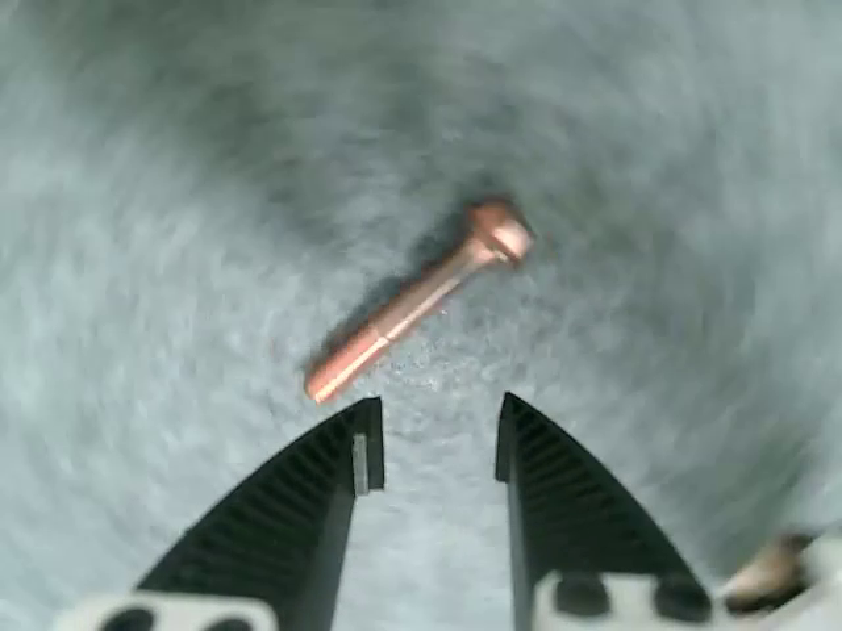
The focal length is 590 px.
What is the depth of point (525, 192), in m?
0.150
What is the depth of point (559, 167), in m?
0.148
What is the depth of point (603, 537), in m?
0.090
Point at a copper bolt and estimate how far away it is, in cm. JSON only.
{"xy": [497, 237], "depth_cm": 14.8}
